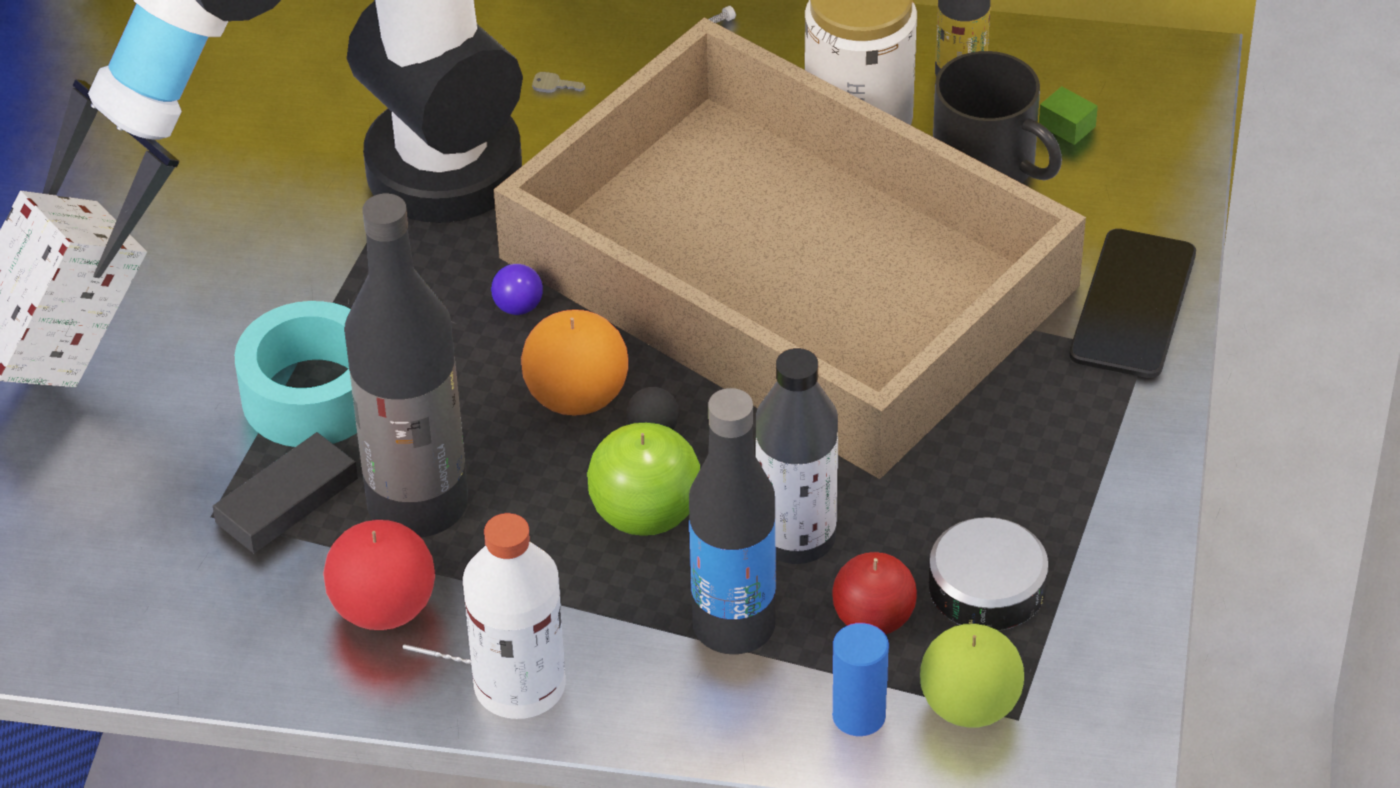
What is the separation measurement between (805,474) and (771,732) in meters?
0.185

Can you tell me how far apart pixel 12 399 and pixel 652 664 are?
56.2 cm

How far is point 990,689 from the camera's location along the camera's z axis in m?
2.423

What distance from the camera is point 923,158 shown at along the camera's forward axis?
2776 millimetres

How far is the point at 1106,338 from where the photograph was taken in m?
2.713

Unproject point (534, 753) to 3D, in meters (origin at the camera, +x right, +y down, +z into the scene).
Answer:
(-0.116, 0.252, 2.459)

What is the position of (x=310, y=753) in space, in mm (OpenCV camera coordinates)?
(-276, 255, 2491)

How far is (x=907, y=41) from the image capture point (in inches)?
110.48

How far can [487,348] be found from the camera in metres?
2.728

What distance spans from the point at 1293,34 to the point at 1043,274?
1.724 metres

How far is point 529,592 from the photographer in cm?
239.5

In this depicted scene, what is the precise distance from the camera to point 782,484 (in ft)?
8.242

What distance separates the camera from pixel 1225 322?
156.82 inches

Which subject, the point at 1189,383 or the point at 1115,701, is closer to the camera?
the point at 1115,701

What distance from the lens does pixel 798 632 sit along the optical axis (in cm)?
252.9

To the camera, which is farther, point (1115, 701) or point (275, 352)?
point (275, 352)

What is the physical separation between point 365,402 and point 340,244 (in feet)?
1.101

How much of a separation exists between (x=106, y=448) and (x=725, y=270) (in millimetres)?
504

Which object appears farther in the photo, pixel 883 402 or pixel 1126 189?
pixel 1126 189

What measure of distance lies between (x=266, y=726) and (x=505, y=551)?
0.241m

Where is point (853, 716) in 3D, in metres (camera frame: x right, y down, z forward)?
(0.107, 0.225, 2.447)
